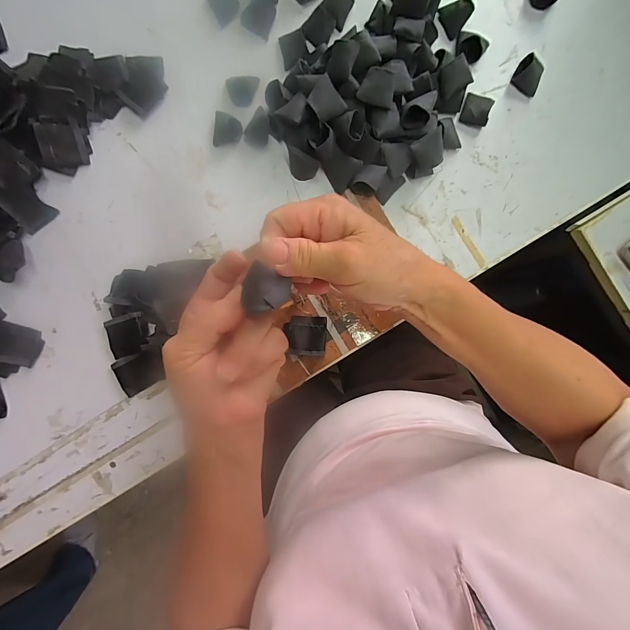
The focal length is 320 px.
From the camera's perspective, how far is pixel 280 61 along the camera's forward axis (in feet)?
1.384

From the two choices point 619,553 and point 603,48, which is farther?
point 603,48

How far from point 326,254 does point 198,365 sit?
9.7cm

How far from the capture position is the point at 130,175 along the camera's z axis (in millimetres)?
411

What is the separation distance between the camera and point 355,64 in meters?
0.360

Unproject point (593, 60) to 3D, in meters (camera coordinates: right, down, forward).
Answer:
(0.379, -0.346, 0.431)

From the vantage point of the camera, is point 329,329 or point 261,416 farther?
point 329,329

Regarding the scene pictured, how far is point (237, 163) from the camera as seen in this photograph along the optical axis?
1.357 ft

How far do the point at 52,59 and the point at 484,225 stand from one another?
0.585 metres

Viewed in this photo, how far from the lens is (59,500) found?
398 millimetres

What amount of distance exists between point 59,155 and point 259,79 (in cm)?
27.0

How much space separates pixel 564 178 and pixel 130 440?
0.664 meters

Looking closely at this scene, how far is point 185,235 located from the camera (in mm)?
409

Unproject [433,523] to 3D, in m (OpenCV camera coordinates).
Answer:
(0.077, 0.135, 0.205)

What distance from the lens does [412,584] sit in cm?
17.9

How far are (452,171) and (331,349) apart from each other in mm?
285

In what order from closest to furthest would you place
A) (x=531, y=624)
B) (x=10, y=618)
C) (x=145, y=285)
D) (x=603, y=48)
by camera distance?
(x=531, y=624)
(x=145, y=285)
(x=603, y=48)
(x=10, y=618)

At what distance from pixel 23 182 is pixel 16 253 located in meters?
0.089

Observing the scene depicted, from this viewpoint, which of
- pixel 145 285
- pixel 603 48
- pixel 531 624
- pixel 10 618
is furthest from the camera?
pixel 10 618

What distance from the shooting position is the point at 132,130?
413 millimetres

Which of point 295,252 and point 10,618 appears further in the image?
point 10,618

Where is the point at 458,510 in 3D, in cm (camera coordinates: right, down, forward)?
(9.4, 12.8, 20.8)

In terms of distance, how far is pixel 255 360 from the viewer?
0.632 ft
